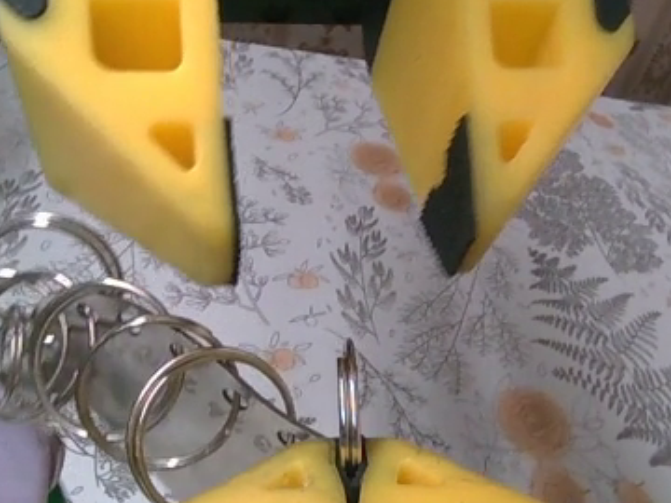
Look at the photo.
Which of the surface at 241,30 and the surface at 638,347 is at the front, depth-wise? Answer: The surface at 638,347
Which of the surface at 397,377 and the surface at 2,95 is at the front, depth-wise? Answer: The surface at 397,377
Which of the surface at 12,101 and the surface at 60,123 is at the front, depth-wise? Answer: The surface at 60,123
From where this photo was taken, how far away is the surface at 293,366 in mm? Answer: 364 millimeters
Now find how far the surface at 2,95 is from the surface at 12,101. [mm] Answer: 9 millimeters
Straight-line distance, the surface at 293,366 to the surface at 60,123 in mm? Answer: 287 millimeters
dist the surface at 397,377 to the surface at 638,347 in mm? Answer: 157 millimeters
